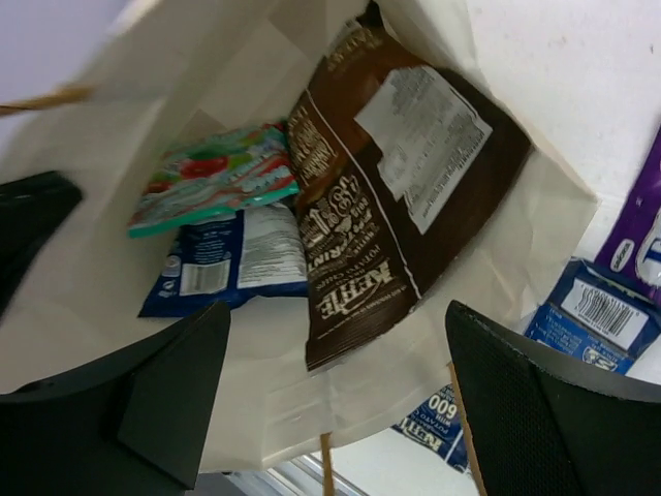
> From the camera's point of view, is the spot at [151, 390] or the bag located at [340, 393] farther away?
the bag located at [340, 393]
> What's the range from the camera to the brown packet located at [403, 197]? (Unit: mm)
250 millimeters
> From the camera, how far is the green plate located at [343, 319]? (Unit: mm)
no green plate in this image
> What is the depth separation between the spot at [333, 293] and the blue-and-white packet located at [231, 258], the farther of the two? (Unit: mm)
92 millimeters
